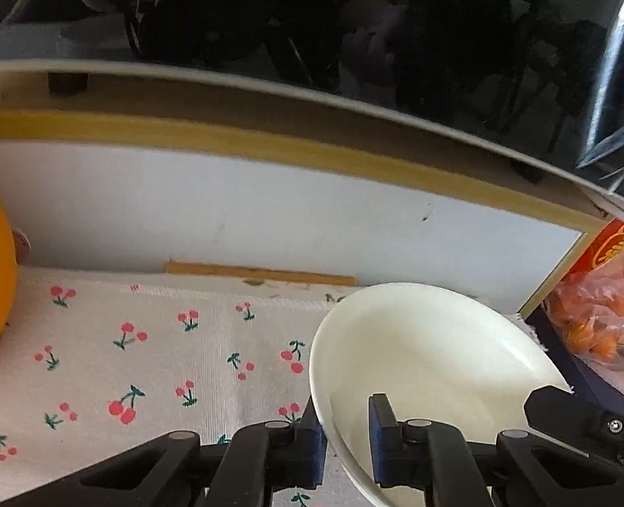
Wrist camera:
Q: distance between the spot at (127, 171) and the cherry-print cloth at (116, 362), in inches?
4 in

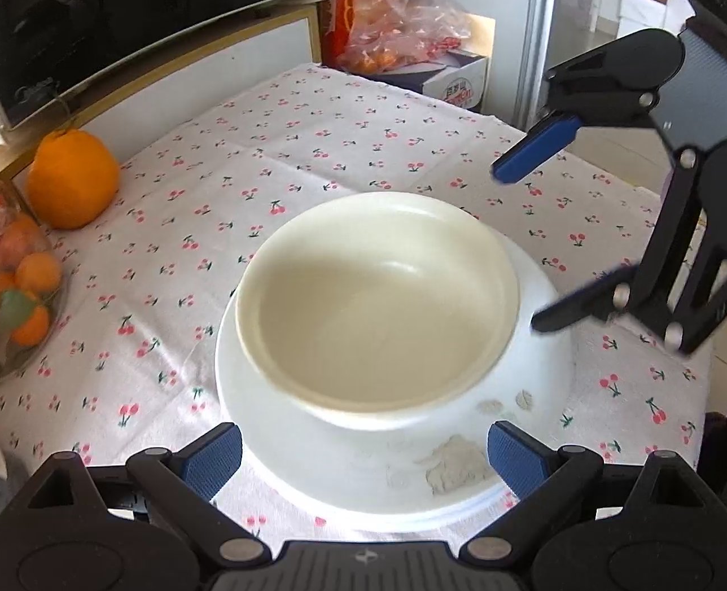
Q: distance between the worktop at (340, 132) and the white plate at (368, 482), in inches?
14 in

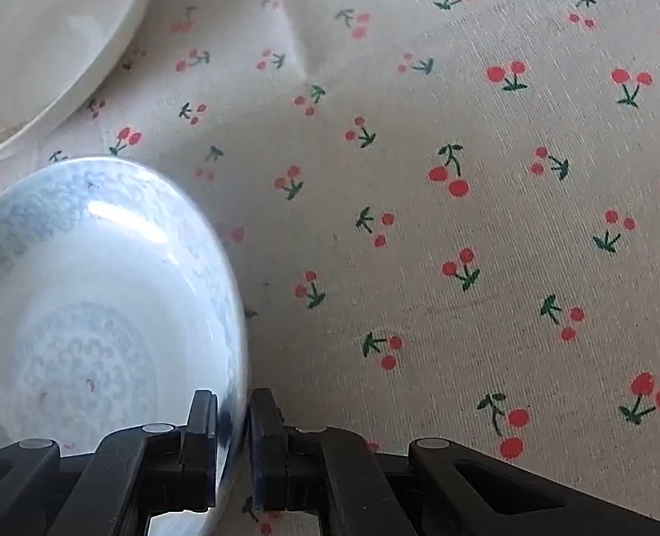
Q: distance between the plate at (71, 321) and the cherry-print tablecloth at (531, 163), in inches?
6 in

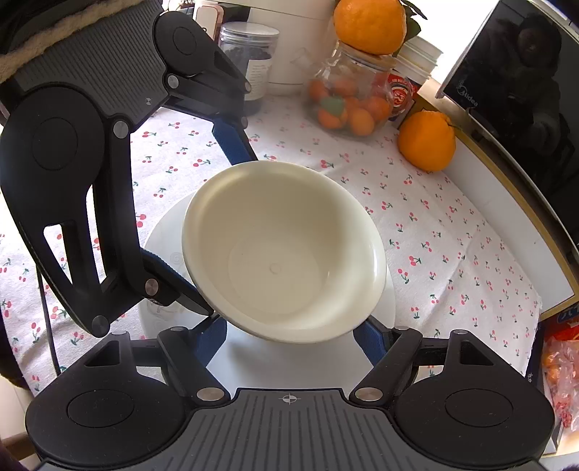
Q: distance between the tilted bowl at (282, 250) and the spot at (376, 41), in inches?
11 in

